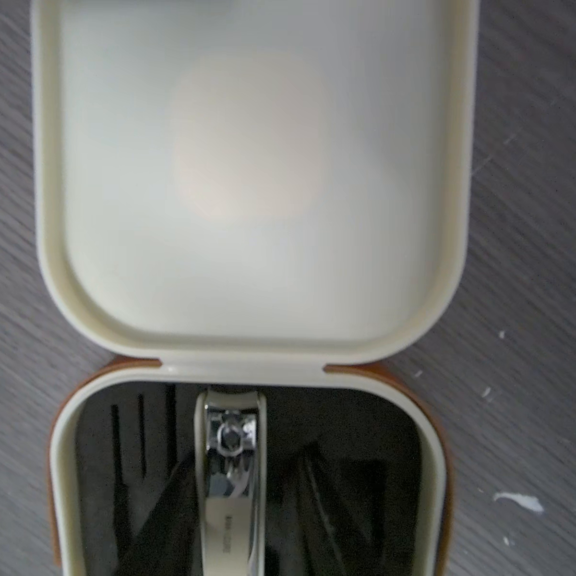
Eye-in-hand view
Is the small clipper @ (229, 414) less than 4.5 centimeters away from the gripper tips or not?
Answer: yep
